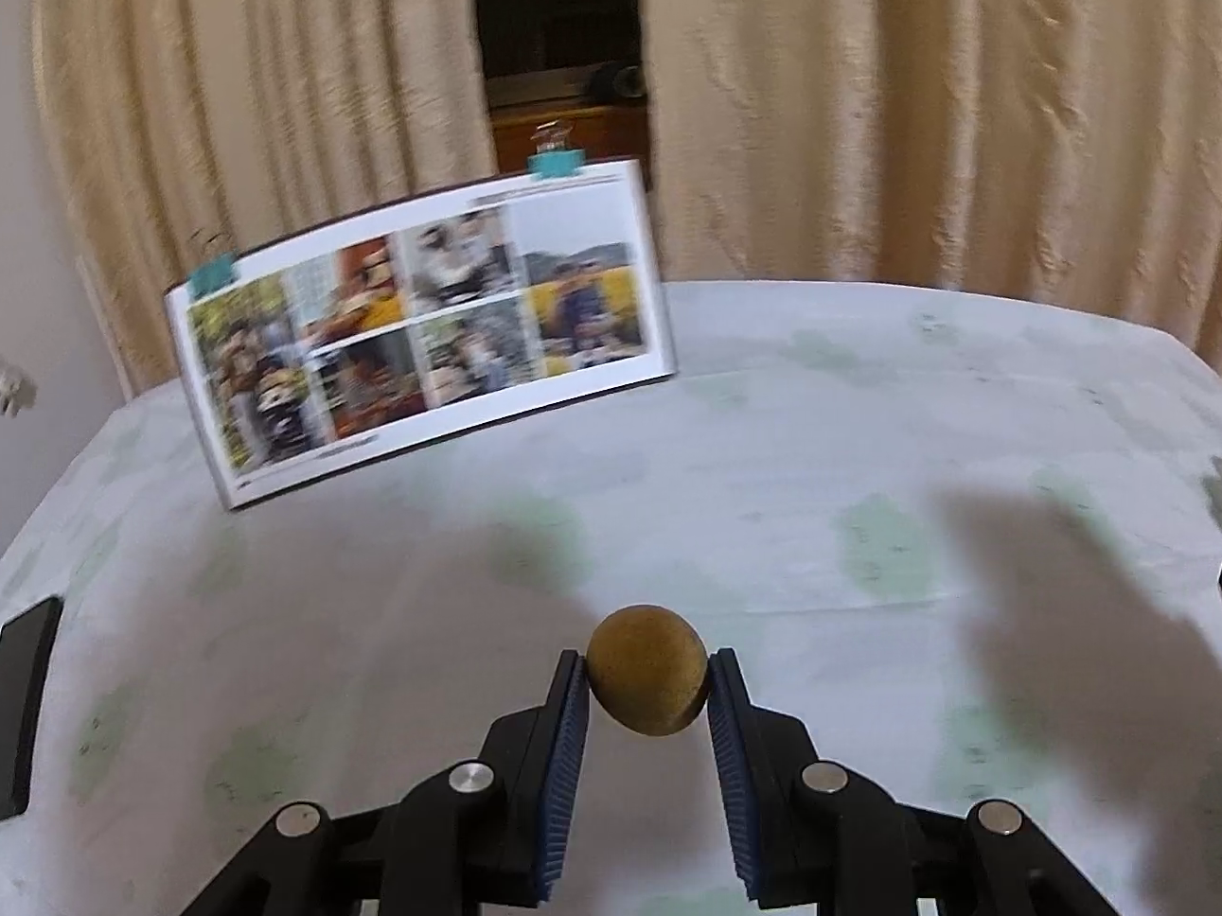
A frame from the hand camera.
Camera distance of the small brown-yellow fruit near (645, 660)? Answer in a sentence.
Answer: The z-distance from the camera to the small brown-yellow fruit near (645, 660) is 0.110 m.
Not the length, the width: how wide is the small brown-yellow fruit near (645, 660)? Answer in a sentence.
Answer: In reality, the small brown-yellow fruit near (645, 660) is 0.024 m wide.
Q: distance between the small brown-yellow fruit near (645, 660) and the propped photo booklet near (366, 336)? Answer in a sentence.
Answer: From the small brown-yellow fruit near (645, 660) to the propped photo booklet near (366, 336) it is 0.268 m.
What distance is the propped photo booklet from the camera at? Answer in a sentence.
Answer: Relative to the camera, the propped photo booklet sits at a depth of 0.286 m.
